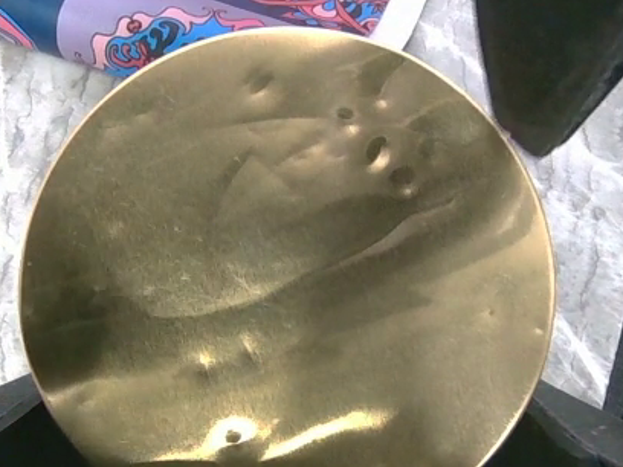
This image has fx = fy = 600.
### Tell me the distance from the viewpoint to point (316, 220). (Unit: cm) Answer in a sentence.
Looking through the camera, point (316, 220) is about 9.0 cm away.

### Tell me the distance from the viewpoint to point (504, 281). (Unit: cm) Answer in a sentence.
Looking through the camera, point (504, 281) is about 8.8 cm away.

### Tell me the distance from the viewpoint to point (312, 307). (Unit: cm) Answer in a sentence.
Looking through the camera, point (312, 307) is about 8.7 cm away.

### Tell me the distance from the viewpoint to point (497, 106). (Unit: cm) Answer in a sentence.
Looking through the camera, point (497, 106) is about 9.1 cm away.

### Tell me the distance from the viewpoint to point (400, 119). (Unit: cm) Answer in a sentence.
Looking through the camera, point (400, 119) is about 9.4 cm away.

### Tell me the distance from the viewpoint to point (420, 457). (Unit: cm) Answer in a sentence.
Looking through the camera, point (420, 457) is about 8.2 cm away.

